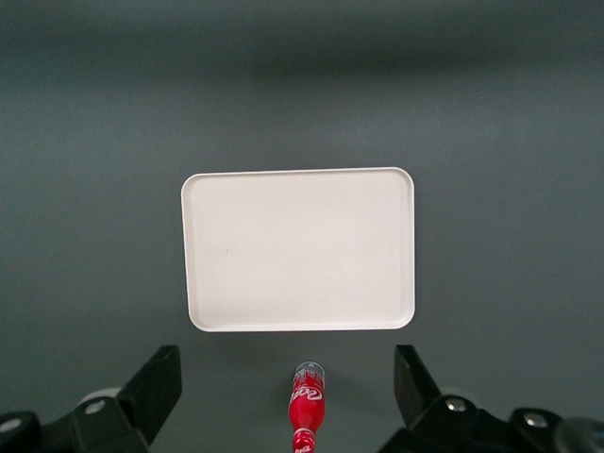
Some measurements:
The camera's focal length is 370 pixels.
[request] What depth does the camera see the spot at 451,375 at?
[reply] 24.3 inches from the camera.
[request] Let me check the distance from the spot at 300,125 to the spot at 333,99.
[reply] Roughly 2.6 inches in a straight line.
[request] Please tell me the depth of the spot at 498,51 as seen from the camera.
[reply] 22.4 inches or so.
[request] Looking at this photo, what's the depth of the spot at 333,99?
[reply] The spot at 333,99 sits about 22.9 inches away.
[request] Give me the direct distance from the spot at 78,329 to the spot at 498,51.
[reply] Roughly 33.1 inches.
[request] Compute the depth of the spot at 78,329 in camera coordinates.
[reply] Around 24.9 inches.
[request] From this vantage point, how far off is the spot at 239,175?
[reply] 23.5 inches from the camera.
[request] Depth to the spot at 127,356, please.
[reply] It's about 24.9 inches away.
